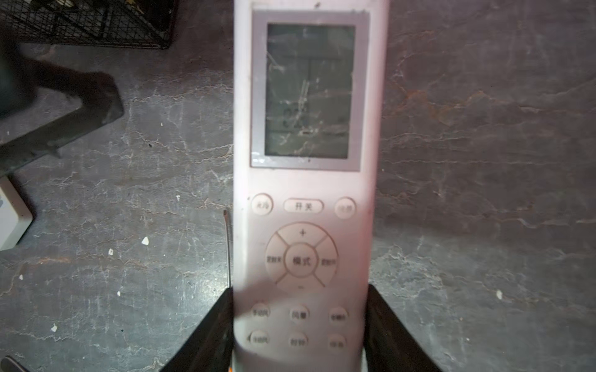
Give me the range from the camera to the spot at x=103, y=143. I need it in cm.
~24.9 cm.
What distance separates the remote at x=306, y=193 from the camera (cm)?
~7.3 cm.
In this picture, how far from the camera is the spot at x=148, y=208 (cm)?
~23.0 cm.
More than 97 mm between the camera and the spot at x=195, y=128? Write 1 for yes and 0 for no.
1
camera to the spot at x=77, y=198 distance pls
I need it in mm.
~252 mm.
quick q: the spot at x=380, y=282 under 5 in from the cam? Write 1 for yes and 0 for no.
0
